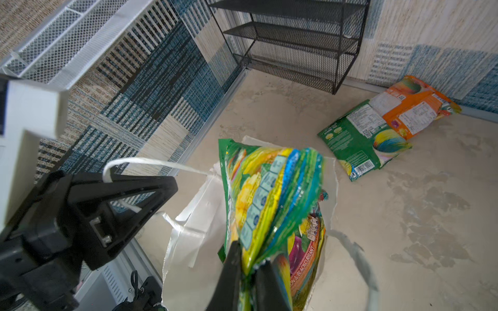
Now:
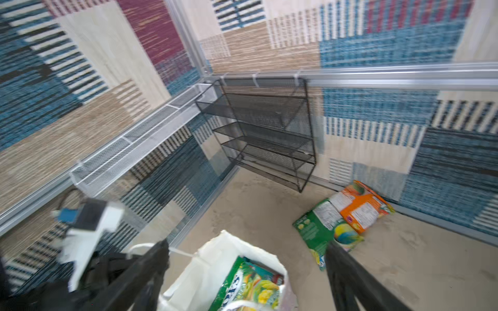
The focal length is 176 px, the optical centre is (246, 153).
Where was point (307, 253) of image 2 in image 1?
[335, 165]
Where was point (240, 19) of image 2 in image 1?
out of view
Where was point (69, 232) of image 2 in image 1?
out of view
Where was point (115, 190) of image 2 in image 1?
[90, 100]
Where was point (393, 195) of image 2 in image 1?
[458, 91]
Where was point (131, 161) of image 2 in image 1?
[94, 52]
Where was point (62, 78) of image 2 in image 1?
out of view
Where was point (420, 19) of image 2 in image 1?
out of view
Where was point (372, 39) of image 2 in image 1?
out of view
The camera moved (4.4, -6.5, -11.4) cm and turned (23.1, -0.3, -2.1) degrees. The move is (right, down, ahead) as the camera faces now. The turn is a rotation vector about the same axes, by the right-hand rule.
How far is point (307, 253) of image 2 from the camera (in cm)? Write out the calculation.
Same point in image 1: (335, 165)
Lens distortion: small, but non-square pixels can throw off triangulation
Estimated depth ≈ 50.1 cm
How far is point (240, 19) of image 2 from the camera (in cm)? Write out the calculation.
Same point in image 1: out of view, so can't triangulate
Estimated depth ≈ 45.6 cm
